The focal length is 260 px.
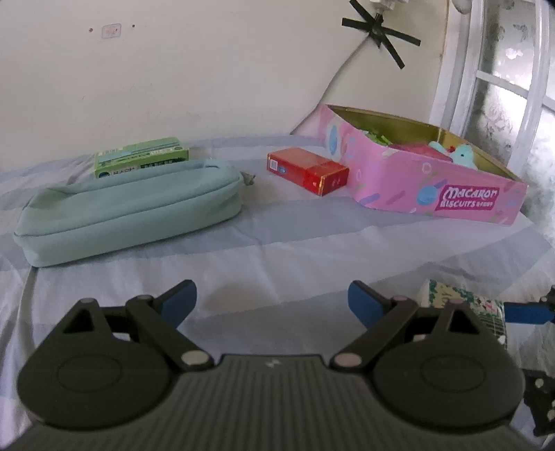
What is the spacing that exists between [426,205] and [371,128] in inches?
12.21

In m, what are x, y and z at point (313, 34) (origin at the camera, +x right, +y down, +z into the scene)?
(0.075, -0.353, 0.391)

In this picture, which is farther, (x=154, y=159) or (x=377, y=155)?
(x=154, y=159)

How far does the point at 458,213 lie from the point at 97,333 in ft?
1.16

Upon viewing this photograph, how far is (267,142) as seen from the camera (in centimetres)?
43.6

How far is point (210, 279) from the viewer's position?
169 mm

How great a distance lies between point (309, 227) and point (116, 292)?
6.52 inches

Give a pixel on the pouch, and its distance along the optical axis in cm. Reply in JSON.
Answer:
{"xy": [128, 210], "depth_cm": 16.9}

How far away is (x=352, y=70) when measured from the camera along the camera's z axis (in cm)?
45.7

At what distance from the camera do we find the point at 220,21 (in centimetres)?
33.7

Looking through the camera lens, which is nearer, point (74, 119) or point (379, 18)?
point (74, 119)

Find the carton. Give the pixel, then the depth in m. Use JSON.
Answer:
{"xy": [141, 157], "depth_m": 0.275}

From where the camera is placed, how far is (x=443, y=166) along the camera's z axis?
22.9 cm

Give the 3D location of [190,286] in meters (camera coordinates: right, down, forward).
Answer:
(-0.041, 0.032, 0.120)

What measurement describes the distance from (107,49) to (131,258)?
15.15 inches

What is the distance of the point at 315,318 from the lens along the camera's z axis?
5.91 inches

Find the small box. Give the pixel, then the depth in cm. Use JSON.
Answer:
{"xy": [307, 171], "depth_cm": 27.6}

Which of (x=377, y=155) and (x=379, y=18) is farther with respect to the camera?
(x=379, y=18)

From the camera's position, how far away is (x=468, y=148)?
0.32 metres

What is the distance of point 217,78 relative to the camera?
1.299ft
